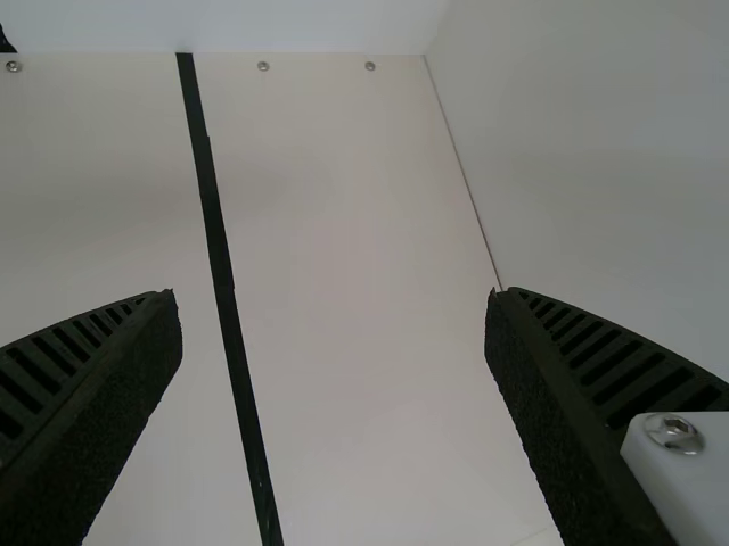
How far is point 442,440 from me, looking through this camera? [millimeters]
Roughly 460 mm from the viewpoint.
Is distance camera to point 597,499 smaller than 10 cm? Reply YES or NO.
YES
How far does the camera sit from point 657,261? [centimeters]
The camera is 35.3 cm from point 657,261.
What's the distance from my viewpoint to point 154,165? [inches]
Approximately 18.4 in.
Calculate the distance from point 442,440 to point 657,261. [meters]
Estimated: 0.261 m.
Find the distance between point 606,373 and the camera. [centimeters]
Maybe 7.9 cm.
